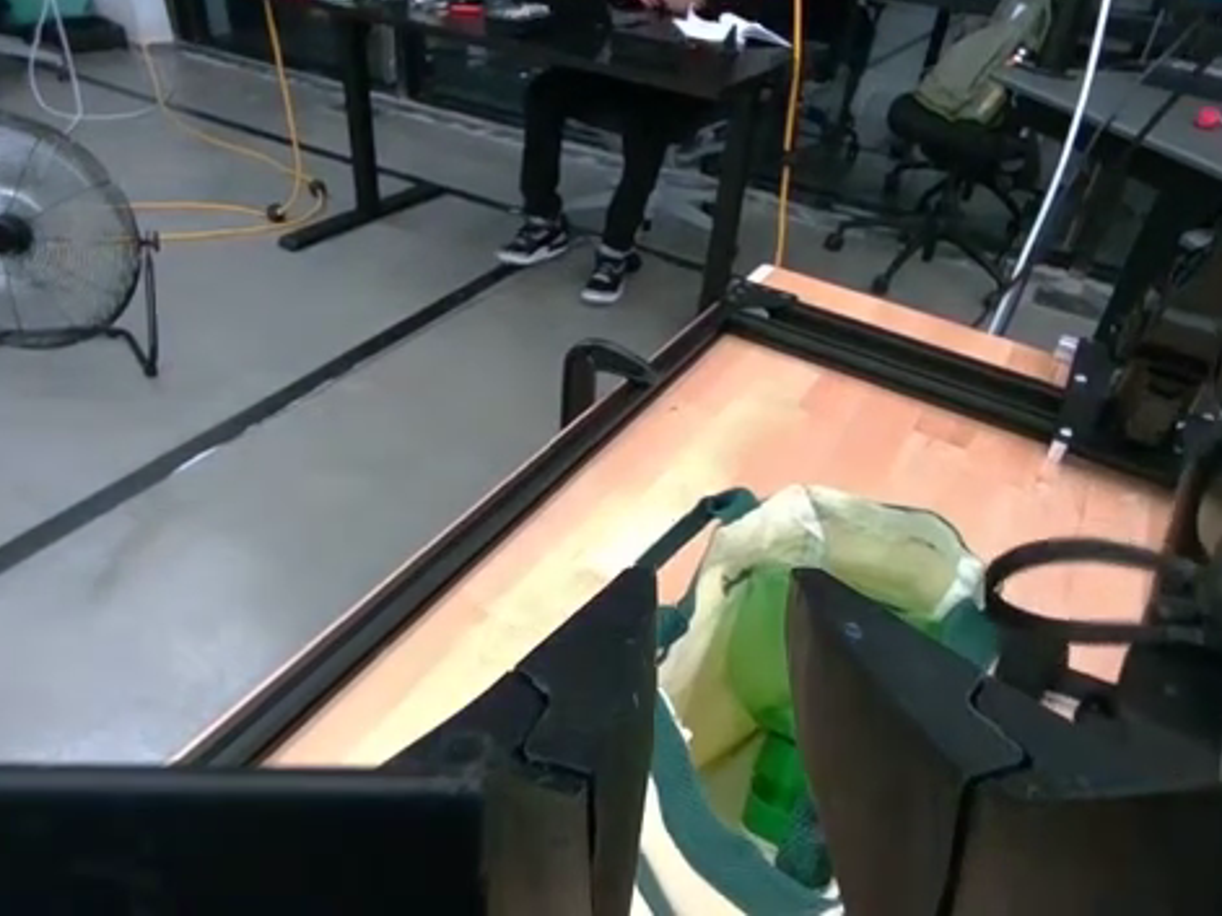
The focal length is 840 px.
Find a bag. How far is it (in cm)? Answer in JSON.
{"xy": [958, 89], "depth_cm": 295.8}
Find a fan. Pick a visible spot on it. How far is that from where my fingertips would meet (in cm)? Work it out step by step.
Where the fingertips would meet: at (718, 604), depth ≈ 11.0 cm
Fan: at (14, 245), depth ≈ 200.5 cm
Ahead = object depth − fingertip depth = 200.5 − 11.0 = 189.5 cm
Right of the fingertips ≈ -152.2 cm
Down from the fingertips ≈ -53.1 cm
Straight-line distance = √(ahead² + right² + down²) = √(189.5² + (-152.2)² + (-53.1)²) = 248.8 cm
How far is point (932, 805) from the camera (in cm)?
6.4
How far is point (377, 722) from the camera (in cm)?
43.6
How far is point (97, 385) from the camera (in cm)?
213.1
